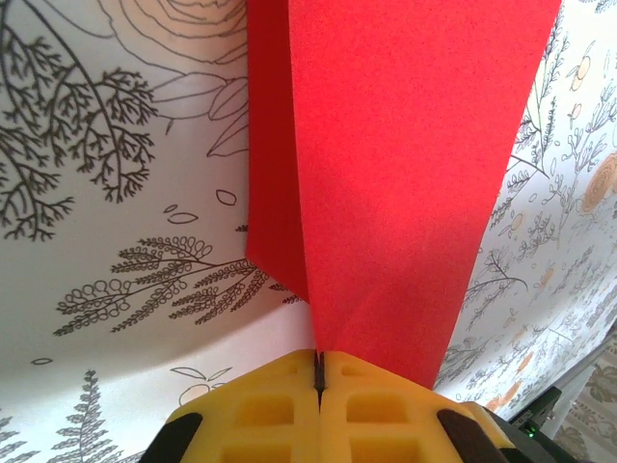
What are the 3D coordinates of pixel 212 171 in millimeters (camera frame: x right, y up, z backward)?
(-21, 13, -78)

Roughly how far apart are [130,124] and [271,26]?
32mm

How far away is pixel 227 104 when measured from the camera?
0.074m

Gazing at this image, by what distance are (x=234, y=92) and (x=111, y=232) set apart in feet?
0.119

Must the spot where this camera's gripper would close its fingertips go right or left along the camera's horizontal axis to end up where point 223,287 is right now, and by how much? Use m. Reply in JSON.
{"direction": "left", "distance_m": 0.024}

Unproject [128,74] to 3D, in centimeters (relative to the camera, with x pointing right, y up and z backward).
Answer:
(-3.1, 2.6, -6.2)

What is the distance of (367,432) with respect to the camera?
57mm

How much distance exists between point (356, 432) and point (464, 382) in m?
0.215

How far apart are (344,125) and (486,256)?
0.120 m

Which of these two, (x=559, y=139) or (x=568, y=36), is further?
(x=559, y=139)

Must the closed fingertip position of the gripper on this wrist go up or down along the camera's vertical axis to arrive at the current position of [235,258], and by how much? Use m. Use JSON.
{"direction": "up", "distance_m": 0.028}

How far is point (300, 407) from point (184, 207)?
0.045 meters

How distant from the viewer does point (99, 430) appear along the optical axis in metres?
0.090

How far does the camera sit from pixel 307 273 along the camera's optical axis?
0.099 metres

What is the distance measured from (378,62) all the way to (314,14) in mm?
21

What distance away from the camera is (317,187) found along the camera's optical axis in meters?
0.092

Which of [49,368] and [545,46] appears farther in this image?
[545,46]

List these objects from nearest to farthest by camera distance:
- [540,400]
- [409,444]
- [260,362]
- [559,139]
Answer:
[409,444], [260,362], [559,139], [540,400]

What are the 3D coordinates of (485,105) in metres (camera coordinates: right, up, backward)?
(0.054, 0.039, -0.116)

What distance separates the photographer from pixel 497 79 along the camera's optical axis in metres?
0.115

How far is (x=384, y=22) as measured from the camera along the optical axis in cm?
8.3

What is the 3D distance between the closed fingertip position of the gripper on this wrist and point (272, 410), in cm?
2.5

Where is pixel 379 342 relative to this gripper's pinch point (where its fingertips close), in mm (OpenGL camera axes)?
(22, -5, -38)

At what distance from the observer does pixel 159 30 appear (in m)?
0.062

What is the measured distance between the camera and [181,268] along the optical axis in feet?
0.276

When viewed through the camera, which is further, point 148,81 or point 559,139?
point 559,139

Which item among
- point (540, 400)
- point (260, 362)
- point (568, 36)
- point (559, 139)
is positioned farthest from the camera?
point (540, 400)
